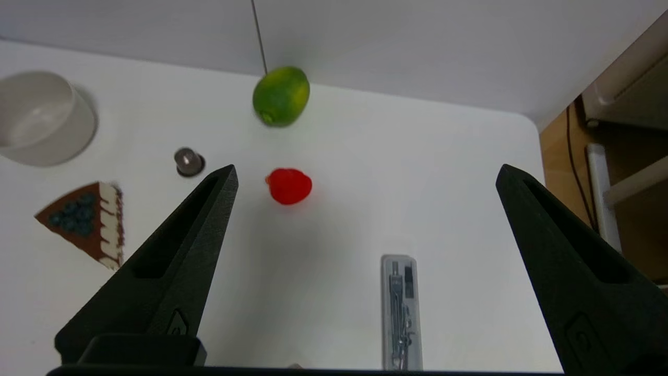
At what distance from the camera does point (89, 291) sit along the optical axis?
0.36 meters

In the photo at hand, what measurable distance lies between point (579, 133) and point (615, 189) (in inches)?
13.77

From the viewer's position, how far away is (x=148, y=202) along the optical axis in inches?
16.08

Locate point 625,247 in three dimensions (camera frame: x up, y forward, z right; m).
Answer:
(-0.195, 1.191, 1.021)

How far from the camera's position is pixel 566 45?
1.286 feet

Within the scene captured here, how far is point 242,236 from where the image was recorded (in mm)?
397

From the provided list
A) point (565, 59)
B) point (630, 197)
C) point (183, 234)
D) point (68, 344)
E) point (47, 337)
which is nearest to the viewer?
point (68, 344)

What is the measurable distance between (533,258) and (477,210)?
35.1cm

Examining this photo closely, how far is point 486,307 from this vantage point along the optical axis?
14.86 inches

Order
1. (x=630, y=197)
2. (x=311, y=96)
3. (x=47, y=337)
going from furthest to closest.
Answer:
1. (x=630, y=197)
2. (x=311, y=96)
3. (x=47, y=337)

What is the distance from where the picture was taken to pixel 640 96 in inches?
48.08

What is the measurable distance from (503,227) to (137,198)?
0.45 m

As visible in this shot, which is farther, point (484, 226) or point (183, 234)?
point (484, 226)

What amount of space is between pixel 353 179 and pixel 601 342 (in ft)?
1.22

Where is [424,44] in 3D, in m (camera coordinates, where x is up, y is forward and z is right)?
(0.184, 0.421, 0.109)

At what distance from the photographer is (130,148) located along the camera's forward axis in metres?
0.44

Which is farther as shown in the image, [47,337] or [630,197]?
[630,197]

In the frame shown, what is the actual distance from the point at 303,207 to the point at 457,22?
0.918 ft

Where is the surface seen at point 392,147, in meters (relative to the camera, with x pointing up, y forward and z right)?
(0.062, 0.468, 0.077)

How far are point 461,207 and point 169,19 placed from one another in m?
0.45

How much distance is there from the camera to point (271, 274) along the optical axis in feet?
1.24

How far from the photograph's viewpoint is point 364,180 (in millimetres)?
441

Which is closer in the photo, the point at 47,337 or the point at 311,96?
the point at 47,337
